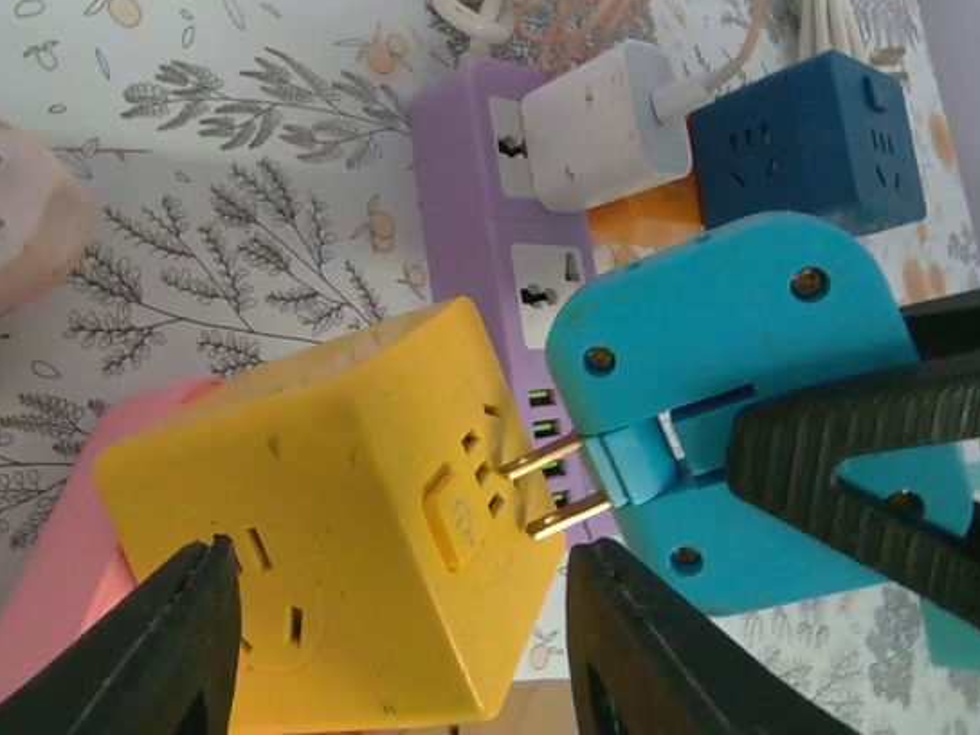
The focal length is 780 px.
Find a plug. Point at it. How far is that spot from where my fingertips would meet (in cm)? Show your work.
Where the fingertips would meet: at (402, 582), depth: about 9.5 cm
Plug: at (609, 150), depth: about 23.4 cm
Forward = object depth - fingertip depth = 23.4 - 9.5 = 13.9 cm
Right of the fingertips: about 6.5 cm
Down from the fingertips: about -7.9 cm
Total distance = sqrt(forward^2 + right^2 + down^2) = sqrt(13.9^2 + 6.5^2 + (-7.9)^2) = 17.3 cm
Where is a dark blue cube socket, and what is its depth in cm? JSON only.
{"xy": [800, 139], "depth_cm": 28.2}
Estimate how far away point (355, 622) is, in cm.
12.1
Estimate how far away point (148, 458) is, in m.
0.129
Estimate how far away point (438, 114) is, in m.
0.260
